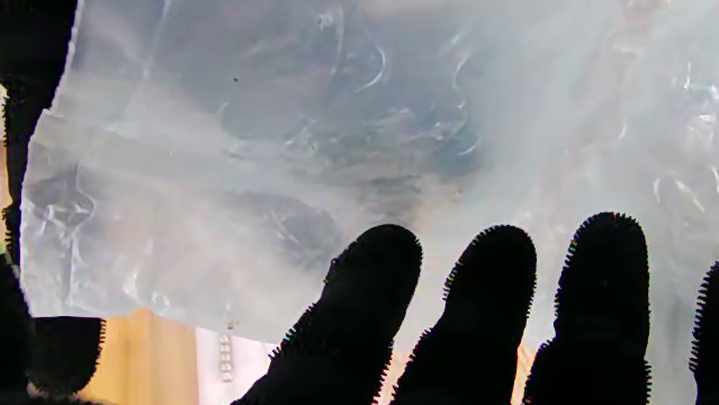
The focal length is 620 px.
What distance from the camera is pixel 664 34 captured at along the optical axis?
0.16 m

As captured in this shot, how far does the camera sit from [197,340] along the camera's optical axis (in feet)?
1.56

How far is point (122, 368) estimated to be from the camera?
0.45 metres

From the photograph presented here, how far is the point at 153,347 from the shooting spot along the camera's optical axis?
0.47 meters

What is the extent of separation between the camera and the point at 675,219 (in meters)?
0.16

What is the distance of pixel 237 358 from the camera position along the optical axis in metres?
0.47

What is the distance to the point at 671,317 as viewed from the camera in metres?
0.17

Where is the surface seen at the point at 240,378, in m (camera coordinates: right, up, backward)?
(-0.087, -0.128, -0.469)

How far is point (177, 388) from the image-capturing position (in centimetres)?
45.6

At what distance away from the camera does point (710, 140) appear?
0.486 feet
